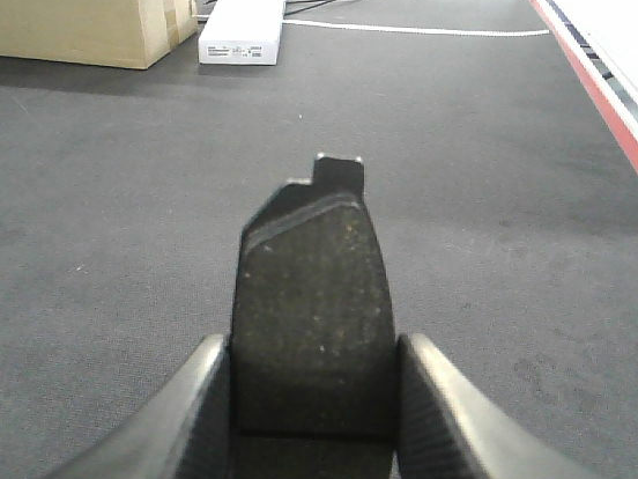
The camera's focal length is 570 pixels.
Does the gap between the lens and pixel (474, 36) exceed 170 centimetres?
No
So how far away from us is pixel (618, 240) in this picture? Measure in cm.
Approximately 61.4 centimetres
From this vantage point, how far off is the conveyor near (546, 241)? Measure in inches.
Approximately 24.0 inches
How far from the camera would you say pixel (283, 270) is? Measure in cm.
Approximately 12.7 centimetres
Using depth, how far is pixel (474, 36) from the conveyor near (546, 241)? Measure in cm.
Approximately 69.7 centimetres
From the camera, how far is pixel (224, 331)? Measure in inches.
Approximately 19.3 inches
